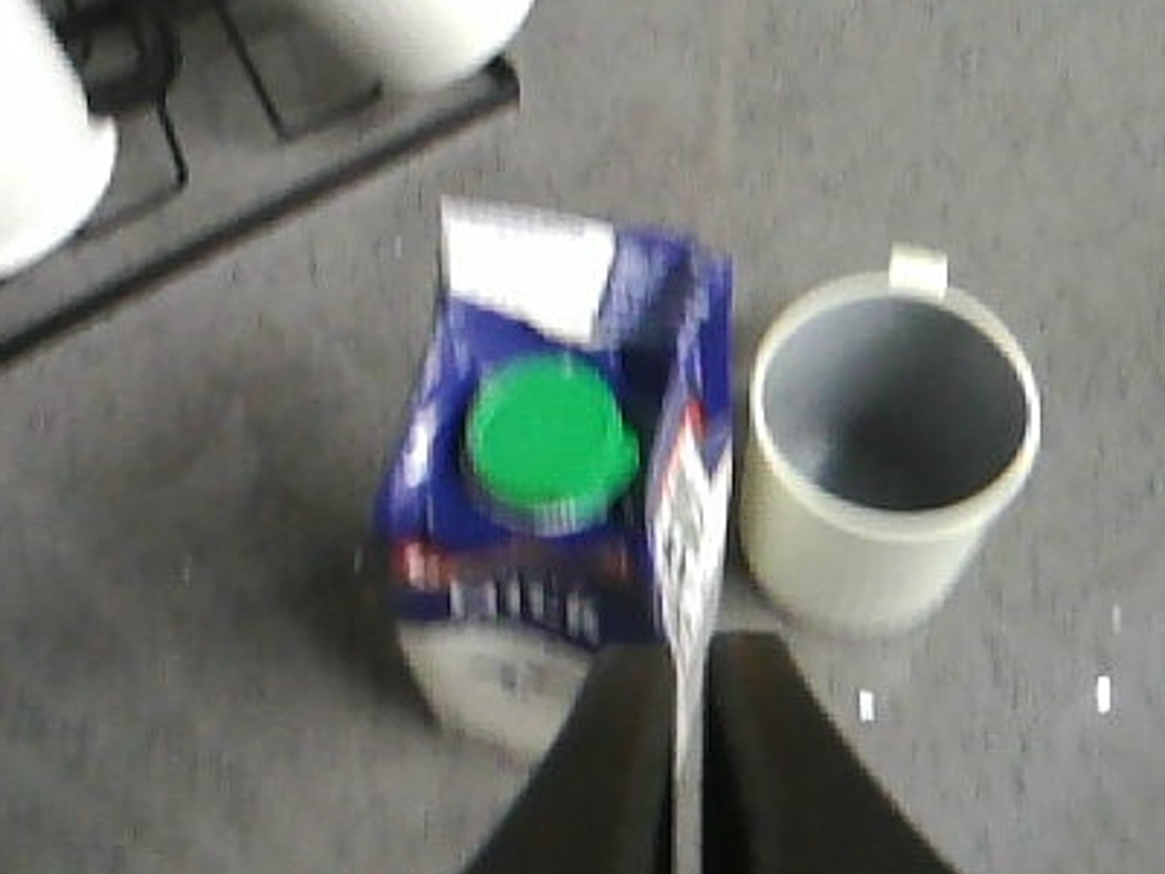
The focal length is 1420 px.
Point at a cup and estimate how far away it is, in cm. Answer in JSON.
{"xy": [826, 529], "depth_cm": 39.8}
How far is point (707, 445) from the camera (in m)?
0.33
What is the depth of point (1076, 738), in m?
0.45
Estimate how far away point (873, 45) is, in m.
0.59
